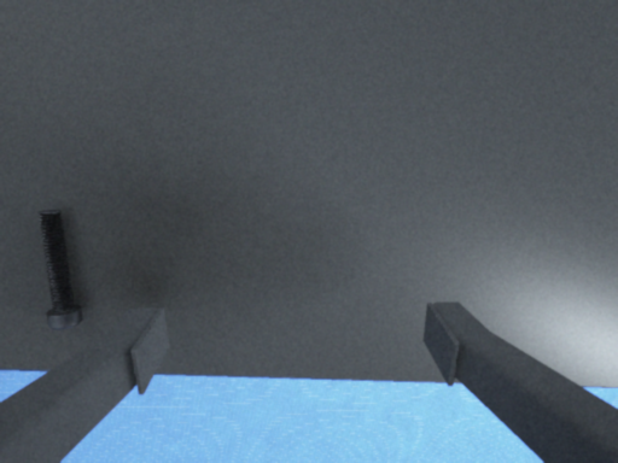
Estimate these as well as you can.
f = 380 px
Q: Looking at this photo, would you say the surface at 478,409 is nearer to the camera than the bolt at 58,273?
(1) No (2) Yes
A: (1)
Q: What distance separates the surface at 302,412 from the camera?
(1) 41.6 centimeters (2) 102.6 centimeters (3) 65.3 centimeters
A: (2)
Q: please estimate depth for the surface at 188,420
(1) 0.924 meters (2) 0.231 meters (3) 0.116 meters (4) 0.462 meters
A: (1)
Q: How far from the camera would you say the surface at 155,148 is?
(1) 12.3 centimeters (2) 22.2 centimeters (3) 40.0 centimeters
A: (1)
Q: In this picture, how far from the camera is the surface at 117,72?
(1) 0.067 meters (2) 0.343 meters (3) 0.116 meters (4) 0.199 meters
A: (3)
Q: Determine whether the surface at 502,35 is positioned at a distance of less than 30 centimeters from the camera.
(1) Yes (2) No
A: (1)
